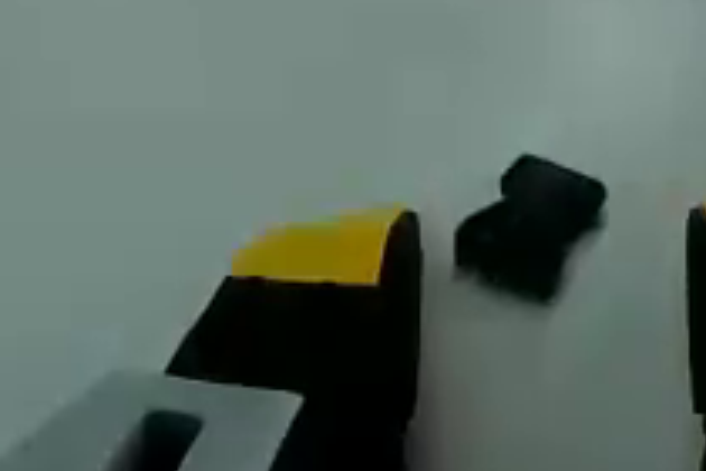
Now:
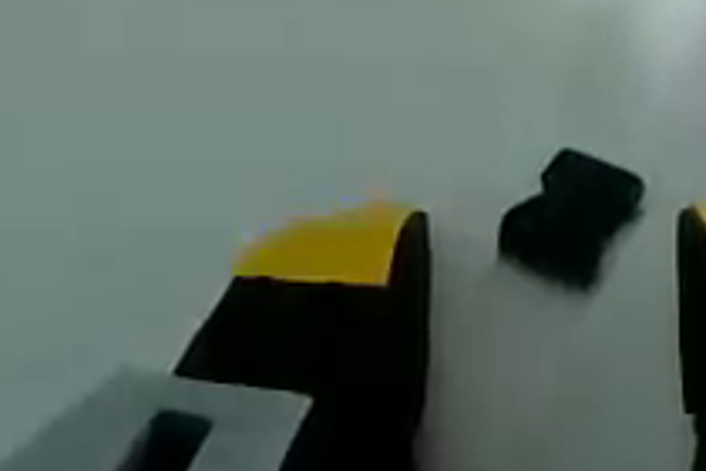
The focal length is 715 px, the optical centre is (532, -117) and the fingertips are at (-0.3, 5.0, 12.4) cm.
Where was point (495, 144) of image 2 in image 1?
[472, 148]
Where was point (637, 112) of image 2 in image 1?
[612, 109]
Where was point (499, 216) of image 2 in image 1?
[455, 226]
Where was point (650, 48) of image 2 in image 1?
[625, 43]
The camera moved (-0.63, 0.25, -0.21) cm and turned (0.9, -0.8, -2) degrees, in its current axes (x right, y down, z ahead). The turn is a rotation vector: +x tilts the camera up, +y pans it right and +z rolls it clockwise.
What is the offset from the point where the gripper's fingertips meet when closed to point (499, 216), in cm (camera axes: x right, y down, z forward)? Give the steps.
Same point in image 1: (455, 226)
Lens distortion: too large to triangulate
Depth by eye ≈ 13.1 cm
Right of the camera ≈ -0.7 cm
Down from the camera ≈ 6.6 cm
Offset = (right, down, depth) - fingertips = (-0.7, 6.6, 13.1) - (-0.3, 5.0, 12.4) = (-0.4, 1.6, 0.7) cm
If I closed now, would that point be between the fingertips? maybe
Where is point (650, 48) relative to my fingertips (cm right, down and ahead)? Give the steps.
Same point in image 1: (625, 43)
Lens distortion: too large to triangulate
Depth by eye ≈ 19.5 cm
Right of the camera = (x - centre x) × depth / focal length = (650 - 532) × 19.5 / 715 = 3.2 cm
Down from the camera = (y - centre y) × depth / focal length = (48 - (-117)) × 19.5 / 715 = 4.5 cm
Offset = (right, down, depth) - fingertips = (3.2, 4.5, 19.5) - (-0.3, 5.0, 12.4) = (3.5, -0.5, 7.1) cm
If I closed now, would that point be between the fingertips? no
